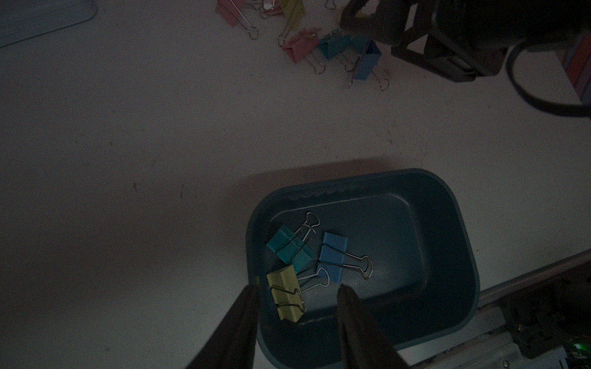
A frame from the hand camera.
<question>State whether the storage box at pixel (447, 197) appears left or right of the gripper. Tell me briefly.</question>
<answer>Relative to the gripper, the storage box at pixel (447, 197) is on the right.</answer>
